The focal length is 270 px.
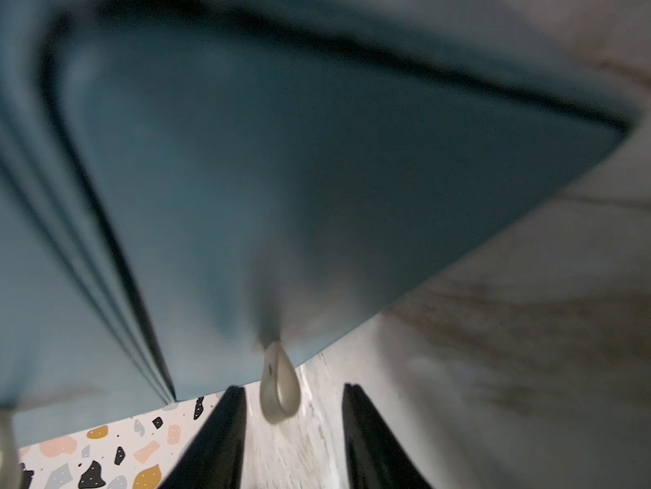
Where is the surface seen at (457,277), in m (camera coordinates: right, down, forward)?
(0.034, 0.008, 0.076)

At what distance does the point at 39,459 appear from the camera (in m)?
0.437

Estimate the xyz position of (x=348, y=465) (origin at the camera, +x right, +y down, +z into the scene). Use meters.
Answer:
(0.007, 0.065, 0.089)

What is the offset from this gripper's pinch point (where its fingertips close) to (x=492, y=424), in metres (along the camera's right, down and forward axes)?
(0.051, -0.009, -0.022)

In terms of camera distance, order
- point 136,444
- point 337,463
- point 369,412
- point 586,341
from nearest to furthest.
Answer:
point 586,341 < point 369,412 < point 337,463 < point 136,444

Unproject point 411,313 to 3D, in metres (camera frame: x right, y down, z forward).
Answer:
(0.027, 0.020, 0.091)

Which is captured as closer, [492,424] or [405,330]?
[492,424]

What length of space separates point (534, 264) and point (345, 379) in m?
0.093

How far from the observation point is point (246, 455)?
0.362 meters

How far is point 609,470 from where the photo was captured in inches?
2.17

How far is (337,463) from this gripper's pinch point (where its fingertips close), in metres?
0.072

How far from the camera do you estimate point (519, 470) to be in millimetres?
68

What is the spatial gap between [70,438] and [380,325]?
0.693m

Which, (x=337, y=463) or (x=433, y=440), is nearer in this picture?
(x=433, y=440)

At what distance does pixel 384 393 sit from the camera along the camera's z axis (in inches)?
4.14

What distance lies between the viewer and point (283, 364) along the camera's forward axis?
3.43 inches

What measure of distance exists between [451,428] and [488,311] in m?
0.036

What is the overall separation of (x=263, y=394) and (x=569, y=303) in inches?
3.10

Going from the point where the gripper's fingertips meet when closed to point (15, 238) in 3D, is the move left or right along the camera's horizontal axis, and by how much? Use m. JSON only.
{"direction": "left", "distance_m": 0.032}

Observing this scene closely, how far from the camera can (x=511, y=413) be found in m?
0.068

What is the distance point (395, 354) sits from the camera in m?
0.099

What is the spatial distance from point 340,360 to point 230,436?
6.9 cm

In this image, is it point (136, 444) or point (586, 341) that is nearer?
point (586, 341)

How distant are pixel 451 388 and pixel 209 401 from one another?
64.6cm

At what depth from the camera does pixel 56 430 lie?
0.302ft

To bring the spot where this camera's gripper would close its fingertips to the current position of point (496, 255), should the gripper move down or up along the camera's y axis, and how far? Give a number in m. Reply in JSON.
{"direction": "up", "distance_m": 0.048}

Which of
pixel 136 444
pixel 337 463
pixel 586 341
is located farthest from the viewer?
pixel 136 444
